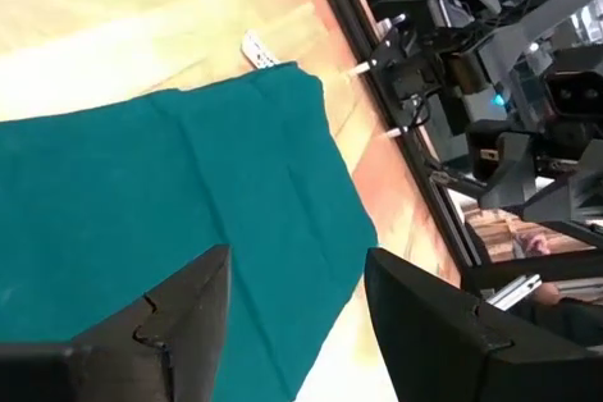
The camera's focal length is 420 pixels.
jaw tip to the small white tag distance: 32 centimeters.
